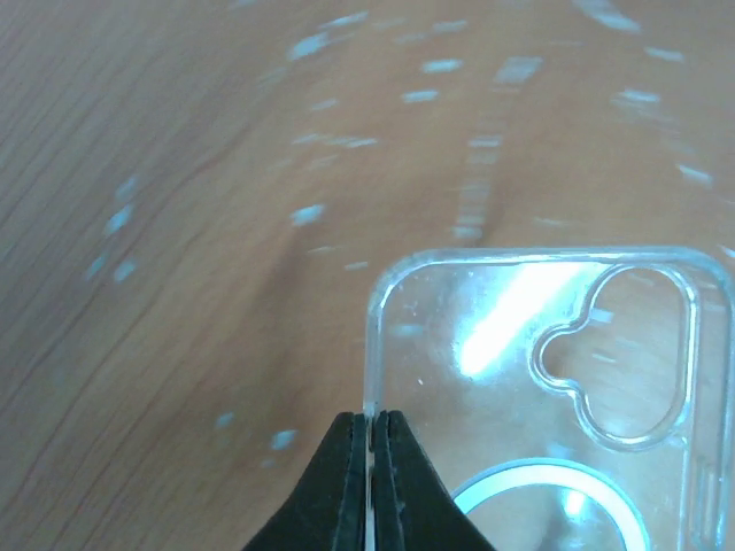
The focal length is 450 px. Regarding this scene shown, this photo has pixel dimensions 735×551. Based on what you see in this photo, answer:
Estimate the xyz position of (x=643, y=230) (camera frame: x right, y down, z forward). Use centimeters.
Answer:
(8.4, -1.4, 13.4)

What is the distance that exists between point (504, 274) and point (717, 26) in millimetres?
106

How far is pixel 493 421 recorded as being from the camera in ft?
0.42

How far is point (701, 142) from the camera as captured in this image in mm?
137

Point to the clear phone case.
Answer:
(541, 379)

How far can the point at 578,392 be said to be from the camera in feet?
0.42

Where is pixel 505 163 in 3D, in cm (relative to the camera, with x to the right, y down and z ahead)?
(4.4, -3.5, 13.8)

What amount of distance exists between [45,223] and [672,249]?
19.3cm

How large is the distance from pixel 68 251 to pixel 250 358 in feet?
0.22

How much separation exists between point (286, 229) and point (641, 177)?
110 mm

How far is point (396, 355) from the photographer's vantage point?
132 mm

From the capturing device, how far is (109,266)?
0.14m

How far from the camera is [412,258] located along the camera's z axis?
13.5cm

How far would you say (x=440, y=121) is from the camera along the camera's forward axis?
140 millimetres

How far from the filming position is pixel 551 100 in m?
0.14
